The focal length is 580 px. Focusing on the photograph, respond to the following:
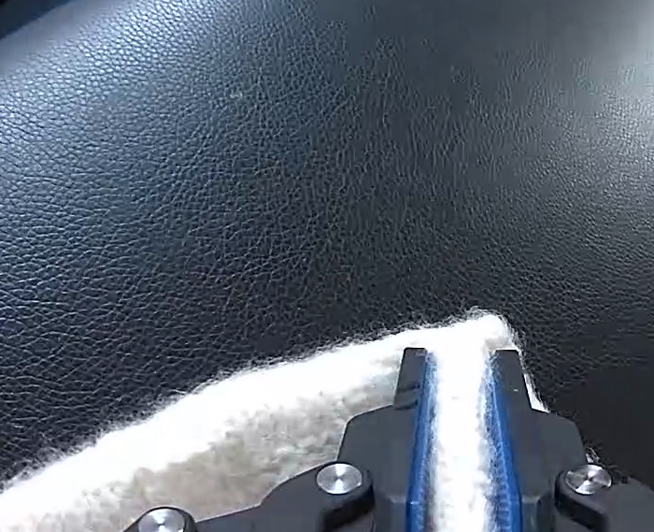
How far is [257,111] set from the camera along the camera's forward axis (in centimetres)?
15.1

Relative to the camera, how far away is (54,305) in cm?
11.6

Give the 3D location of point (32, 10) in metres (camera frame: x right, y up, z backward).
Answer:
(-0.223, 0.172, -0.347)

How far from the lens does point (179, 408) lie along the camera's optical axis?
0.112 metres

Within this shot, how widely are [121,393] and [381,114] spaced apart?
10.4cm

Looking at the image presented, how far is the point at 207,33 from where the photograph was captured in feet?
0.514

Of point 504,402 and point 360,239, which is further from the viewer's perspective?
point 360,239

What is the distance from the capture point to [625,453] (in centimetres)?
13.9

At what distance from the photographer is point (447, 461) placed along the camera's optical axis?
0.102 metres

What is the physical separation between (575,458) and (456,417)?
0.104ft

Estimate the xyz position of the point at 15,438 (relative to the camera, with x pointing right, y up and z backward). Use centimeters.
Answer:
(-6.5, -3.6, -10.2)

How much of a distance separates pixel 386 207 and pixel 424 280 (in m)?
0.022

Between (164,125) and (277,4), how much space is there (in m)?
0.060

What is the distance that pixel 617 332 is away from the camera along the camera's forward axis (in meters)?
0.155

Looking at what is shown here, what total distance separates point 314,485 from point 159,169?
8.8 centimetres

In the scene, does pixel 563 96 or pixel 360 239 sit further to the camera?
pixel 563 96

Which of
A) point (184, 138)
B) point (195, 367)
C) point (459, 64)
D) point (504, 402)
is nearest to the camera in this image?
point (504, 402)

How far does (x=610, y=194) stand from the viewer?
0.178m

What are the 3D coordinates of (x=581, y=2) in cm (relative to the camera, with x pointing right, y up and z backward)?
(11.5, 12.3, -22.8)

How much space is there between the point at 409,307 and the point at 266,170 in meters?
0.049

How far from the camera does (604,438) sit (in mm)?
139

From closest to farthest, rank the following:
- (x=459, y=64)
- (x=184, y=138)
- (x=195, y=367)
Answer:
(x=195, y=367) → (x=184, y=138) → (x=459, y=64)
